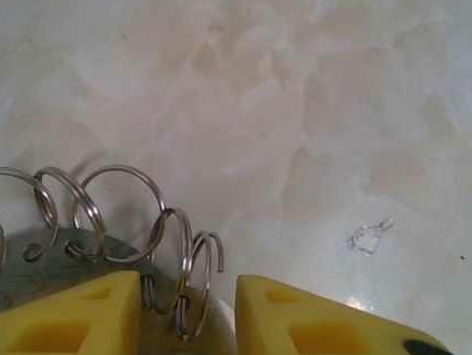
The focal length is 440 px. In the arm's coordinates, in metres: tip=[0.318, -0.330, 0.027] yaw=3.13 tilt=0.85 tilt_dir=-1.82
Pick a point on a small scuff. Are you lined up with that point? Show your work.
Small scuff: pixel (364, 239)
Going straight down, the gripper lands at: (176, 295)
Offset right in the picture ≈ 0.053 m
Offset up in the picture ≈ 0.015 m
Picture right, in the arm's axes = (cos(yaw), sin(yaw)) = (cos(3.13), sin(3.13)) = (-1.000, 0.012)
Picture up, in the arm's axes = (-sin(yaw), cos(yaw)) = (-0.012, -1.000)
Move = offset right * picture right + offset up * picture up = 0.053 * (-1.000, 0.012) + 0.015 * (-0.012, -1.000) = (-0.053, -0.014) m
Target = tip + move = (0.318, -0.330) + (-0.053, -0.014) = (0.265, -0.344) m
Distance to move = sqrt((-0.053)^2 + (-0.014)^2) = 0.055 m
Lined up (within 0.02 m)? 0.055 >= 0.02, so no
